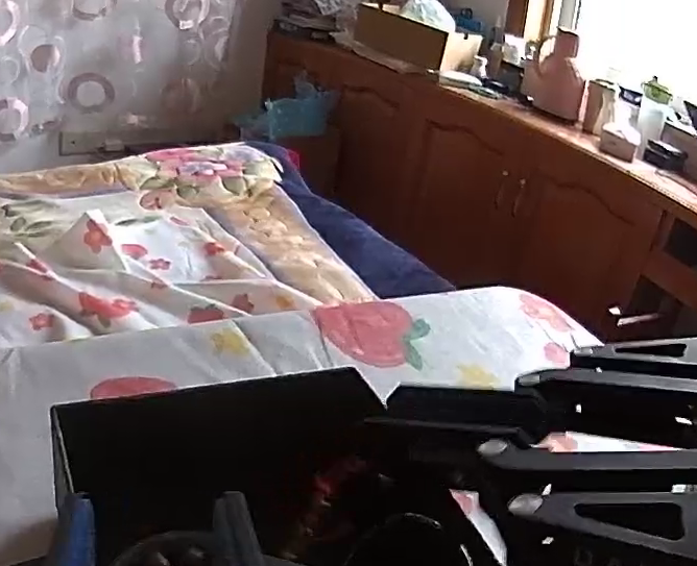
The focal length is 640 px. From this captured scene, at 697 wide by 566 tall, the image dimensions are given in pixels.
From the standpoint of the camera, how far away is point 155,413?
22.4 centimetres

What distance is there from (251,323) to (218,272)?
0.62 metres

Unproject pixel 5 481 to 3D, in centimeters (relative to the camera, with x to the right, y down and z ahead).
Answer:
(-14.3, 8.4, 23.5)

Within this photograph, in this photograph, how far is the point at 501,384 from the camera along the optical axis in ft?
1.32

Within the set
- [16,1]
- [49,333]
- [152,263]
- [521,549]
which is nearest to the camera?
[521,549]

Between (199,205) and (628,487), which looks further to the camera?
(199,205)

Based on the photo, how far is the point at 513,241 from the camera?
1588mm

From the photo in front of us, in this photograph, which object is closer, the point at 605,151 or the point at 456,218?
the point at 605,151

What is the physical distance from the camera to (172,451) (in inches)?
9.14

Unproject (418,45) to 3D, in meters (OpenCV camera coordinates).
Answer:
(0.235, -0.679, 1.773)

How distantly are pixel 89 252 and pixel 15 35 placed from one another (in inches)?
46.26

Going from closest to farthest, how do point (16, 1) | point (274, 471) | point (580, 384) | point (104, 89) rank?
point (580, 384) → point (274, 471) → point (16, 1) → point (104, 89)

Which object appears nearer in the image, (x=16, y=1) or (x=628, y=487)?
(x=628, y=487)

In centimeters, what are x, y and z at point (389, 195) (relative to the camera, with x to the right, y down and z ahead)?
(12.9, -25.9, 191.2)

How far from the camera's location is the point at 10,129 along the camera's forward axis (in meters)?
1.78

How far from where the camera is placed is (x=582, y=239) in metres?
1.44

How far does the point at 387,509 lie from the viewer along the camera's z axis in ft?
0.76

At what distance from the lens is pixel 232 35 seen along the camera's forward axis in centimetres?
210.5

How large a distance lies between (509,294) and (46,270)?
0.67 metres

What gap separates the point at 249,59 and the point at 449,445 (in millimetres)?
2206

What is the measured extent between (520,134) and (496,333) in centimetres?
119.6

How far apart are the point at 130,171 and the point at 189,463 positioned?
1.15m

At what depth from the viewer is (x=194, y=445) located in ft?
0.78
